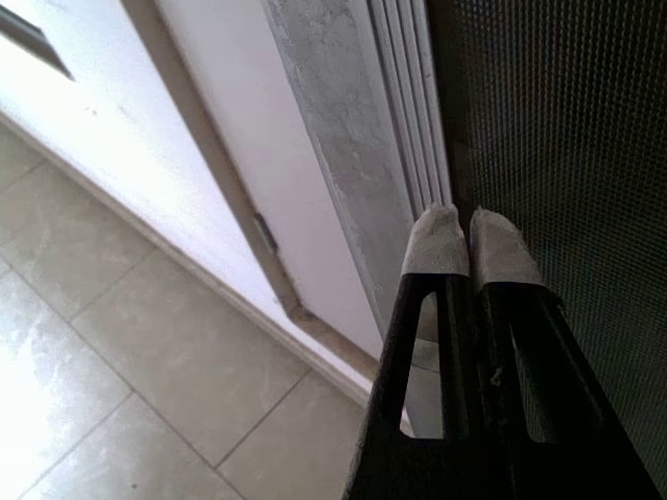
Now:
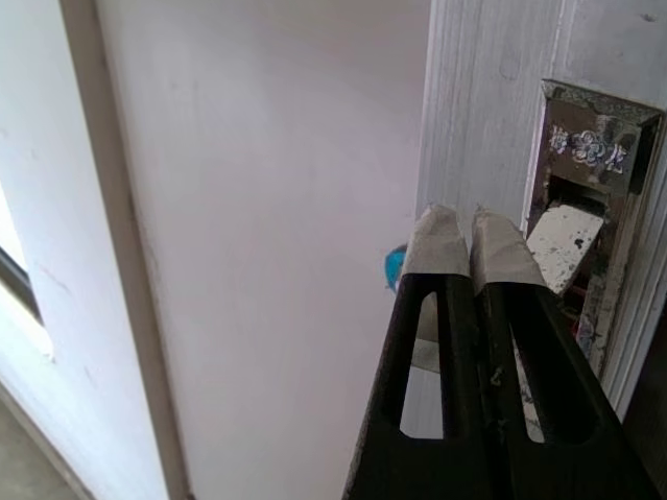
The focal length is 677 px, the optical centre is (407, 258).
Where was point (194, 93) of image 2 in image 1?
out of view
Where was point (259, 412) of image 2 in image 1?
[284, 75]
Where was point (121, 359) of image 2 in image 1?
[140, 71]
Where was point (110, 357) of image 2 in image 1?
[130, 75]
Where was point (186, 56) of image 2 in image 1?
out of view
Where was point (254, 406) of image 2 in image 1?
[277, 69]
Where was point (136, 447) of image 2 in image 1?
[191, 175]
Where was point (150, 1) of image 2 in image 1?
out of view
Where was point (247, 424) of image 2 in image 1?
[279, 97]
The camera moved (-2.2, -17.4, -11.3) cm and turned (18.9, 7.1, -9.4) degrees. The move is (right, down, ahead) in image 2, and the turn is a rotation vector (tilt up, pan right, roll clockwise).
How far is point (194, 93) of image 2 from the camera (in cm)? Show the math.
Same point in image 1: out of view, so can't triangulate
Depth ≈ 64.9 cm
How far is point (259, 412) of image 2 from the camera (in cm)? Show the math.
Same point in image 1: (284, 75)
Lens distortion: small
With the camera's turn undone = (284, 75) rotated by (-18.9, -7.1, 9.4) degrees = (214, 276)
Disparity in y = 276 - 412 = -136 px
Pixels from centre = 276 - 258 = 18 px
Depth = (focal length * move down - pixels from centre * move ahead) / disparity = (677 * (-17.4) - 18 * (-11.3)) / (-136) = (-11779.8 - (-203.4)) / (-136) = -11576.4 / (-136) = 85.1 cm
